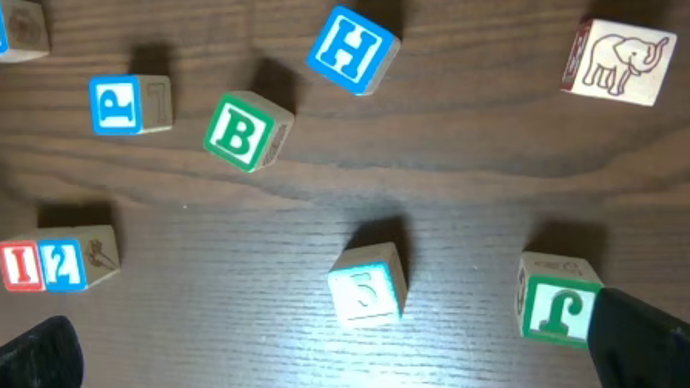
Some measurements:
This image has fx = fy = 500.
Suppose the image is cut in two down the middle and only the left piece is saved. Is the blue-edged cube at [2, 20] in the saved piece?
yes
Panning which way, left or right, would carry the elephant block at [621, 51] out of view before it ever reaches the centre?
left
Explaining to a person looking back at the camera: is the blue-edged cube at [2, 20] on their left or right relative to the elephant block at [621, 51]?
right
